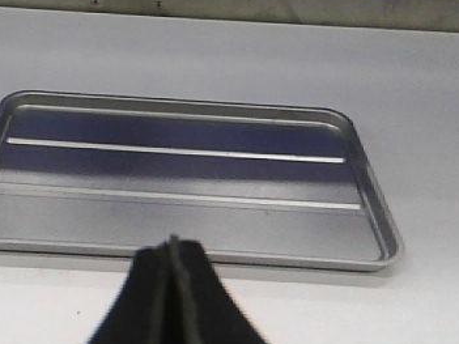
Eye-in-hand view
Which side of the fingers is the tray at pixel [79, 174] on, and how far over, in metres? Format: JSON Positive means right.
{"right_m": -0.052}
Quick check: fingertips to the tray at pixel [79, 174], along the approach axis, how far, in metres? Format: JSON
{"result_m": 0.250}
